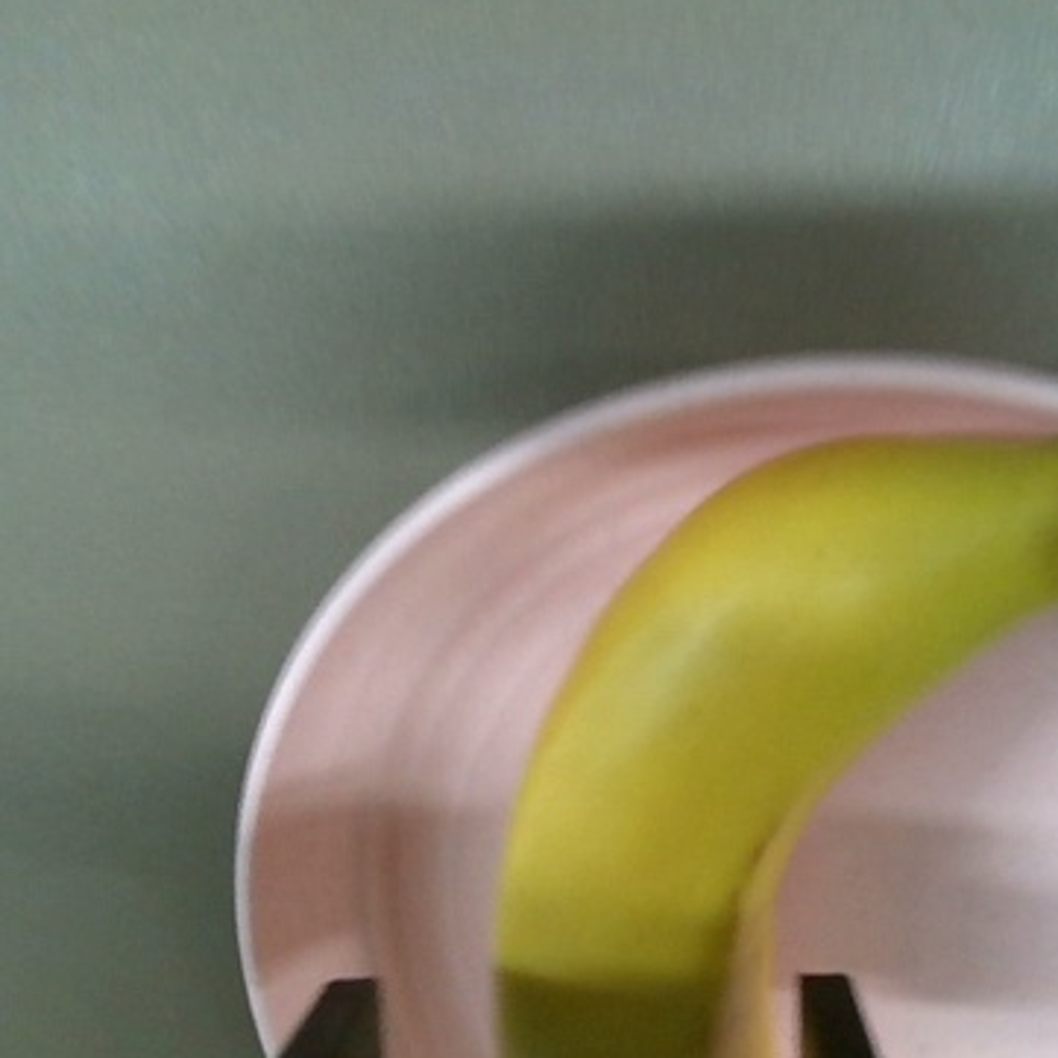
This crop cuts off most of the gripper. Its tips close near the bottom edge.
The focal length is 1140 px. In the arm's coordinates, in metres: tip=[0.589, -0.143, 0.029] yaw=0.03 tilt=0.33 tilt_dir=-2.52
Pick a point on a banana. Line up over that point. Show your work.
Banana: at (822, 590)
Spot straight below the gripper: (589, 1035)
Offset right in the picture ~ 0.032 m
Offset up in the picture ~ 0.071 m
Picture right, in the arm's axes = (cos(yaw), sin(yaw)) = (cos(0.03), sin(0.03)) = (1.000, 0.030)
Picture up, in the arm's axes = (-sin(yaw), cos(yaw)) = (-0.030, 1.000)
Move = offset right * picture right + offset up * picture up = 0.032 * (1.000, 0.030) + 0.071 * (-0.030, 1.000) = (0.030, 0.072) m
Goal = tip + move = (0.589, -0.143) + (0.030, 0.072) = (0.619, -0.071) m
Length of the move = sqrt(0.030**2 + 0.072**2) = 0.078 m
Lined up before the move (within 0.02 m)? 0.078 >= 0.02, so no
